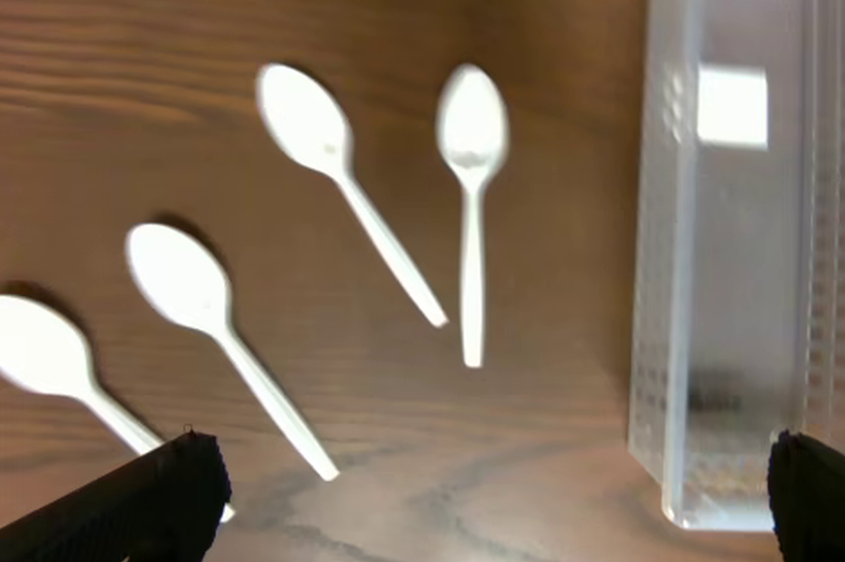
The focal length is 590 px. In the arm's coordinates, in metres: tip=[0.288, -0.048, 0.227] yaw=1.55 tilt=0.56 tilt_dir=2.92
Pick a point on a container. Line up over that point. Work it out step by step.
Container: pixel (786, 306)
Where the gripper would land: (436, 359)
Gap right in the image ≈ 0.211 m
Gap up in the image ≈ 0.031 m
Image right, in the arm's axes = (cos(yaw), sin(yaw)) = (cos(1.55), sin(1.55)) = (0.021, 1.000)
Image up, in the arm's axes = (-sin(yaw), cos(yaw)) = (-1.000, 0.021)
Move = gap right * image right + gap up * image up = 0.211 * (0.021, 1.000) + 0.031 * (-1.000, 0.021) = (-0.027, 0.212) m
Target = tip + move = (0.288, -0.048) + (-0.027, 0.212) = (0.261, 0.164) m
Distance to move = sqrt((-0.027)^2 + 0.212^2) = 0.214 m
Lined up before moving (within 0.02 m)? 0.214 >= 0.02, so no
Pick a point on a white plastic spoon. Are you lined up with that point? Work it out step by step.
White plastic spoon: pixel (31, 345)
Where the gripper would land: (436, 359)
Gap right in the image ≈ -0.210 m
Gap up in the image ≈ 0.007 m
Image right, in the arm's axes = (cos(yaw), sin(yaw)) = (cos(1.55), sin(1.55)) = (0.021, 1.000)
Image up, in the arm's axes = (-sin(yaw), cos(yaw)) = (-1.000, 0.021)
Move = gap right * image right + gap up * image up = -0.210 * (0.021, 1.000) + 0.007 * (-1.000, 0.021) = (-0.011, -0.210) m
Target = tip + move = (0.288, -0.048) + (-0.011, -0.210) = (0.277, -0.258) m
Distance to move = sqrt((-0.011)^2 + (-0.210)^2) = 0.210 m
Lined up (within 0.02 m)? 0.210 >= 0.02, so no
